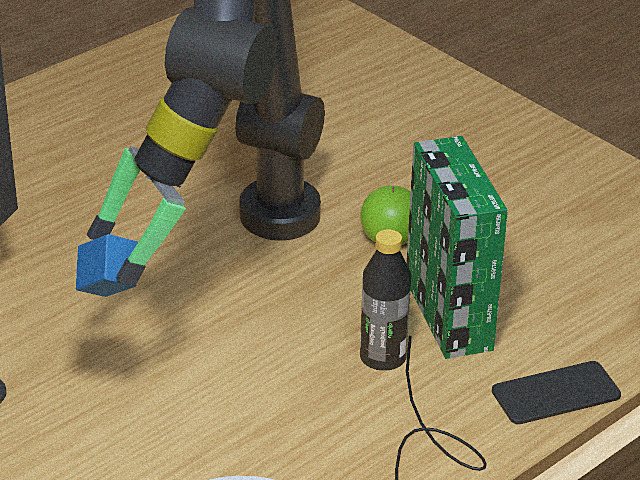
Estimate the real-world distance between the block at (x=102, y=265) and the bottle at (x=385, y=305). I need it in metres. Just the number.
0.36
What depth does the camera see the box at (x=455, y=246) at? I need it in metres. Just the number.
2.02
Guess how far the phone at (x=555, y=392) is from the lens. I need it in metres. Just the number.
2.06
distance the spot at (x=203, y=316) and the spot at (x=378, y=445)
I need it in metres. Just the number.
0.31
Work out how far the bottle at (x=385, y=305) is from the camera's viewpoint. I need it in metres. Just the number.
2.04
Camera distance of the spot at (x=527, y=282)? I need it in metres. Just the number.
2.24
